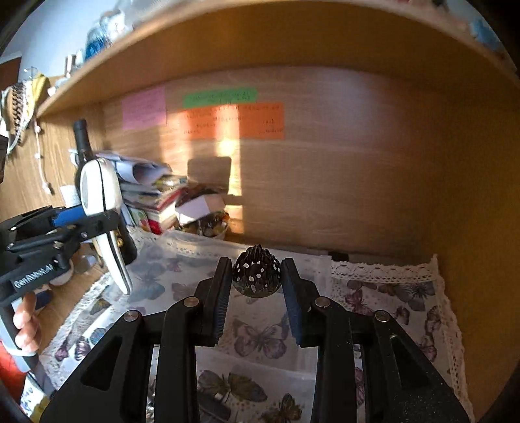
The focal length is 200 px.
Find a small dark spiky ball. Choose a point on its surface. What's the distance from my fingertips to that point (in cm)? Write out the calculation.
Where the fingertips would meet: at (257, 271), depth ≈ 12.9 cm
Small dark spiky ball: at (257, 269), depth ≈ 11.0 cm
Forward = object depth − fingertip depth = 11.0 − 12.9 = -1.9 cm
Right of the fingertips ≈ 0.0 cm
Down from the fingertips ≈ -0.6 cm
Total distance = √(forward² + right² + down²) = √((-1.9)² + 0.0² + (-0.6)²) = 2.0 cm
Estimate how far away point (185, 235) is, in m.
0.30
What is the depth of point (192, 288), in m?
0.29
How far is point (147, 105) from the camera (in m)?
0.33
